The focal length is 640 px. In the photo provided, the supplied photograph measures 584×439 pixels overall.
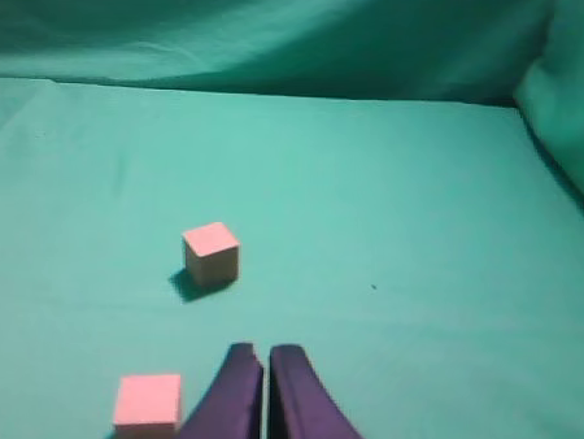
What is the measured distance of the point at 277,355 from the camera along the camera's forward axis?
0.110m

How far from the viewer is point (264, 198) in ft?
1.618

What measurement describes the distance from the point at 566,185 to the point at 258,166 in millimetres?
246

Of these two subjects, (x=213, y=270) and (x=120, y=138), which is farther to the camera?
(x=120, y=138)

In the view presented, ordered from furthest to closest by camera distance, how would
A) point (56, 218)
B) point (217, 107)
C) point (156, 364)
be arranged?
point (217, 107), point (56, 218), point (156, 364)

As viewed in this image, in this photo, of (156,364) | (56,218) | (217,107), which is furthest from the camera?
(217,107)

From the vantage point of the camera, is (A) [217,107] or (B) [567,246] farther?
(A) [217,107]

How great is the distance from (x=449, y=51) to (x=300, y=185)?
246 millimetres

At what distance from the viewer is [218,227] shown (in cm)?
41.3

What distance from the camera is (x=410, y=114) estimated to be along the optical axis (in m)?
0.612

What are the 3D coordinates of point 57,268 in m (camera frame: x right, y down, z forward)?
(-0.157, 0.033, 0.422)

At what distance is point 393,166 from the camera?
0.533 metres

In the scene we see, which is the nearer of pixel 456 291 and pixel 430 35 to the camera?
pixel 456 291

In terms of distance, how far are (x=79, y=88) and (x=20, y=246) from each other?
0.265 meters

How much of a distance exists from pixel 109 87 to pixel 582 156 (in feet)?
1.480

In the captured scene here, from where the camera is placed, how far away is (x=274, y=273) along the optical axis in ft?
1.378

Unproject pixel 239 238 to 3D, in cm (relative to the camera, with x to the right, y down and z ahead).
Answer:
(-3.7, 1.3, 45.1)

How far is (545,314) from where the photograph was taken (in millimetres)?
391

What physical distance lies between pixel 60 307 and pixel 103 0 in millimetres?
378

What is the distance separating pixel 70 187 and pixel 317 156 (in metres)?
0.205

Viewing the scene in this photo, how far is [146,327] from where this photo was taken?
37.7cm

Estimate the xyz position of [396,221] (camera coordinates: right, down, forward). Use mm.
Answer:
(76, 1, 469)

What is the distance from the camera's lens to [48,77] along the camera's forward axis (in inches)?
26.82
